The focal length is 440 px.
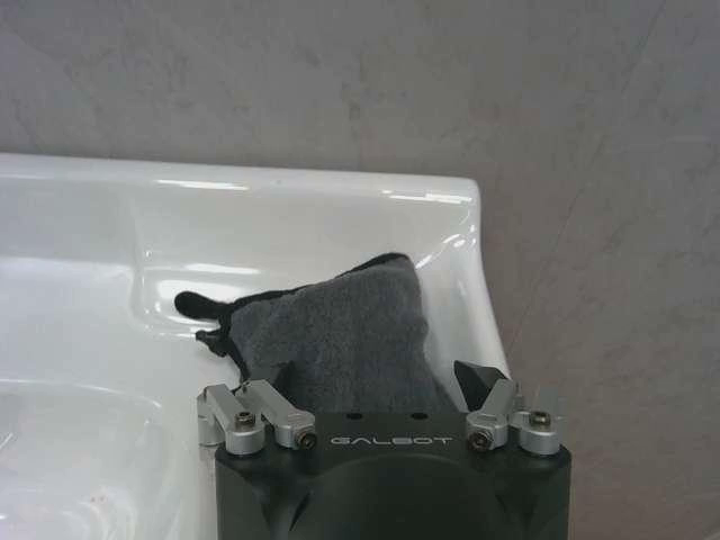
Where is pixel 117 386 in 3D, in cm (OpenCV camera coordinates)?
(-13.0, 6.1, 24.0)

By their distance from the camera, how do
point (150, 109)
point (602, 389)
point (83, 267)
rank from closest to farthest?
1. point (150, 109)
2. point (83, 267)
3. point (602, 389)

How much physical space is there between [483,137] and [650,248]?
163 mm

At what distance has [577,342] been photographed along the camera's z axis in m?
0.394

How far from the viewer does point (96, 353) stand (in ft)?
0.829

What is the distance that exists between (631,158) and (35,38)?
345mm

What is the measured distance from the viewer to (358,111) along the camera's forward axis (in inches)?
9.90

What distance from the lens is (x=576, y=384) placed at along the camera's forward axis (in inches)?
17.38

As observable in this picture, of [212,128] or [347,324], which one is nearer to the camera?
[347,324]

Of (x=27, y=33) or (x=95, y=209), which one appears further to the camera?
(x=95, y=209)

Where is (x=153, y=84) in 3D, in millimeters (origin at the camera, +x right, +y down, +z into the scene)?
(-111, -106, 242)

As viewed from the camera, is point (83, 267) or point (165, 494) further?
point (83, 267)

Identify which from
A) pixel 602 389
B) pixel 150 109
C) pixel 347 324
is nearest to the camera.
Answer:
pixel 347 324

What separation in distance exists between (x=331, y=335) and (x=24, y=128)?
0.748ft

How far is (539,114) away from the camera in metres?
0.250

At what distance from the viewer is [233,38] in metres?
0.226

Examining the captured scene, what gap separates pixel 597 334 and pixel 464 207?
0.220 m

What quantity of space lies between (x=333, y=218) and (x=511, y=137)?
0.385ft

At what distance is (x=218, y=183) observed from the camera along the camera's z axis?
26.4cm

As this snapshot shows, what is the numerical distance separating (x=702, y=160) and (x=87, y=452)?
393 mm

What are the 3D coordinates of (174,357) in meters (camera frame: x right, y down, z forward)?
(-0.102, 0.047, 0.250)

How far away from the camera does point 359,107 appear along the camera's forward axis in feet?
0.820

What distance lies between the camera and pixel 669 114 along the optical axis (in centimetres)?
24.8
